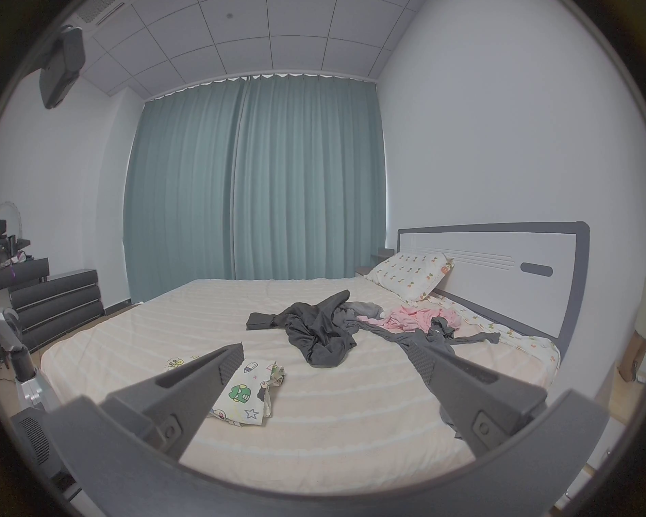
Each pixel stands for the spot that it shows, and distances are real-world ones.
**Checking: how far is point x=470, y=338 from point x=224, y=185? Use a full sentence.**
Point x=470, y=338 and point x=224, y=185 are 2.247m apart.

**Determine the distance from point x=425, y=111 to point x=255, y=329. Use a full sentence.**
Point x=425, y=111 and point x=255, y=329 are 1.865m apart.

**How much more distant from the viewpoint is point x=224, y=185 than point x=425, y=111? Use a full sentence.**
The front-to-back separation from point x=425, y=111 back to point x=224, y=185 is 0.612m.

**Of point x=255, y=329 and point x=403, y=353, which one is farther from the camera? Use a full sentence.**
Comparing point x=255, y=329 and point x=403, y=353, the more distant object is point x=255, y=329.

**Could you estimate how far point x=470, y=338 is from the camera? Use a full sentence.**
Looking through the camera, point x=470, y=338 is about 0.507m away.

**1m: is point x=306, y=241 farther than that from the camera? True or false?**
true

**Range to point x=295, y=349? Use a full sentence.**
Point x=295, y=349 has a depth from the camera of 0.552m.

